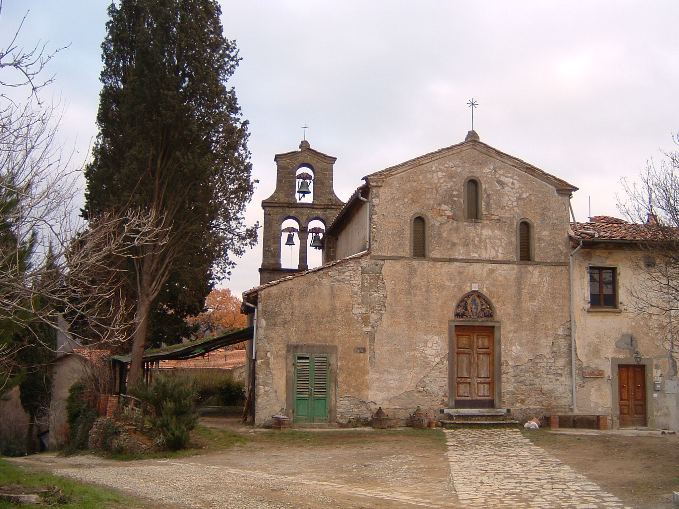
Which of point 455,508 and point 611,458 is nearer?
point 455,508

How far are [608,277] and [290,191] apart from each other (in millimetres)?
11257

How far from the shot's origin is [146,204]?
58.3 feet

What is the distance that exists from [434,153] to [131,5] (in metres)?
9.82

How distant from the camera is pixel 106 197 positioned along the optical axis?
18500mm

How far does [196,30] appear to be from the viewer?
1823 centimetres

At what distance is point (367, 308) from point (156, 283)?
614 centimetres

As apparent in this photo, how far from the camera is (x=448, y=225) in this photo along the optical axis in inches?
677

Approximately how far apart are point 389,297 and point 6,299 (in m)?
10.3

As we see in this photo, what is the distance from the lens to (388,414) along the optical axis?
640 inches

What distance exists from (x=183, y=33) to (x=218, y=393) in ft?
46.9

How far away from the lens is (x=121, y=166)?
1873 cm

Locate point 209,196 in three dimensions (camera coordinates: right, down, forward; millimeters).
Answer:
(-3750, -1677, 18500)

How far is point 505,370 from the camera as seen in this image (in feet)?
55.5

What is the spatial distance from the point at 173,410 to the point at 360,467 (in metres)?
4.53

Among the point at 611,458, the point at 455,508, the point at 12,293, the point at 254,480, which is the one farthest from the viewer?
the point at 611,458

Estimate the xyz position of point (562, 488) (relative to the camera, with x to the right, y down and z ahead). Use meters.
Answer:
(3.46, 3.63, 9.95)

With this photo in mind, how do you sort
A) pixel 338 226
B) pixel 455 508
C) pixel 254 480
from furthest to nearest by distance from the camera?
1. pixel 338 226
2. pixel 254 480
3. pixel 455 508

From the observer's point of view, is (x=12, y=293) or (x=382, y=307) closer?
(x=12, y=293)

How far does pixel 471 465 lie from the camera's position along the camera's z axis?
11789 millimetres

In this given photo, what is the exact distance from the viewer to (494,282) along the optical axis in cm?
1714

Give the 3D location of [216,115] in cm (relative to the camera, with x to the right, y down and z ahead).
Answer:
(-355, -399, 1845)

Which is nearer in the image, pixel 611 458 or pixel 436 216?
pixel 611 458
